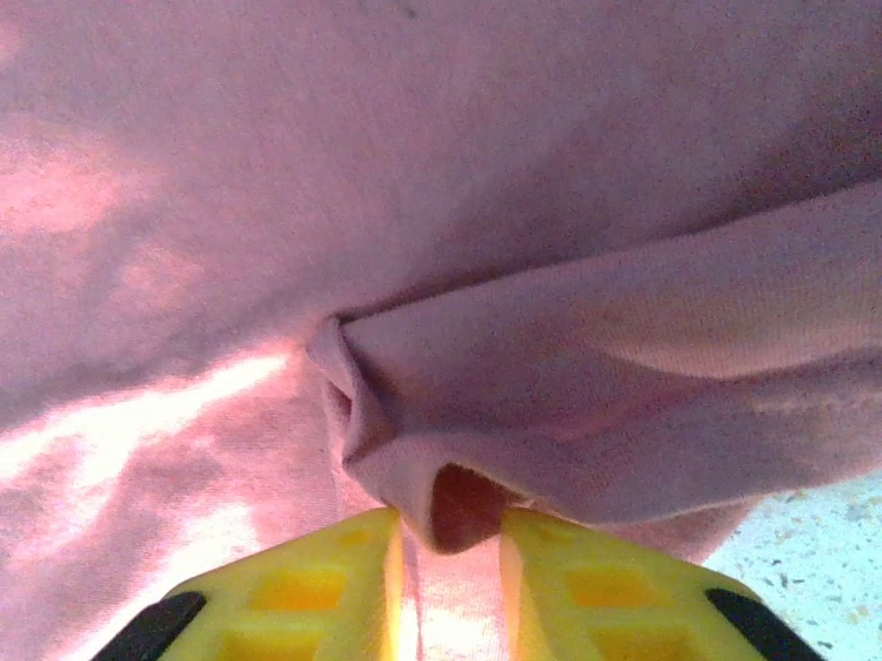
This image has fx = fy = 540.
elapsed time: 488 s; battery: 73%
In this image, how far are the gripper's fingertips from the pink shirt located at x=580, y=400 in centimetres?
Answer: It's 3.3 cm.
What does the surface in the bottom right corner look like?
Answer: It is a pale surface with small darker speckles.
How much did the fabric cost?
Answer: I can't tell what it cost from a photo.
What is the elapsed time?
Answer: 488 seconds
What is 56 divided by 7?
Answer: 56 divided by 7 is 8.
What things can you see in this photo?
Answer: I can see a pink cloth, the yellow and black fingers of a gripper, and a bit of pale speckled surface.
